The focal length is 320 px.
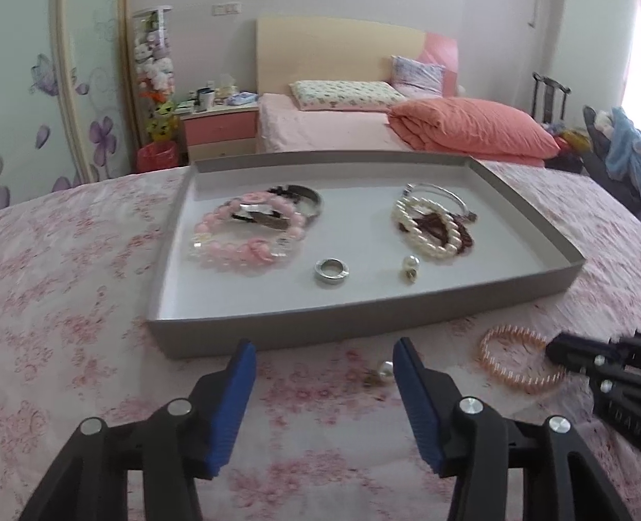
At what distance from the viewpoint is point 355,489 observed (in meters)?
0.117

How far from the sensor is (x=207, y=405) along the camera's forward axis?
0.076 meters

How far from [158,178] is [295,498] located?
362mm

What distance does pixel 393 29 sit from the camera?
1.745m

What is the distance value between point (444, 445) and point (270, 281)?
17.0 centimetres

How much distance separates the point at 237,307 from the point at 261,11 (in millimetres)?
2170

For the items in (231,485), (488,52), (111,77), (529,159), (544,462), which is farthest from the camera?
(488,52)

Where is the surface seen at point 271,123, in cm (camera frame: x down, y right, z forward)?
(-67.8, -24.2, 145.5)

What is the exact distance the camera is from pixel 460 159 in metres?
0.353

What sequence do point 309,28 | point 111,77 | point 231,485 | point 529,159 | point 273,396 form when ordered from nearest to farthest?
point 231,485 → point 273,396 → point 529,159 → point 111,77 → point 309,28

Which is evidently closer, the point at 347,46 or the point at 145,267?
the point at 145,267

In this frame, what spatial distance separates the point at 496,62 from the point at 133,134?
9.731ft

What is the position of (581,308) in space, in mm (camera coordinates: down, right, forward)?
(40, 230, 206)

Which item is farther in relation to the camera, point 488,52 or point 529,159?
point 488,52

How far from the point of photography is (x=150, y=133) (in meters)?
1.741

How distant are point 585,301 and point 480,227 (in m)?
0.130

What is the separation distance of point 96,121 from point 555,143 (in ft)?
7.510

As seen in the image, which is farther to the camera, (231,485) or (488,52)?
(488,52)

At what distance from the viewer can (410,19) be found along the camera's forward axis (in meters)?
1.746

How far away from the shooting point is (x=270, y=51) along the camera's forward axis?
67.02 inches

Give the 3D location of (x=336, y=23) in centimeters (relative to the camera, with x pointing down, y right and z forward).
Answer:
(-157.7, 9.7, 166.8)

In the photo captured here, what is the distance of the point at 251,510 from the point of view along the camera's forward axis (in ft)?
0.348

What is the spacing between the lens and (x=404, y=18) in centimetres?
174.1
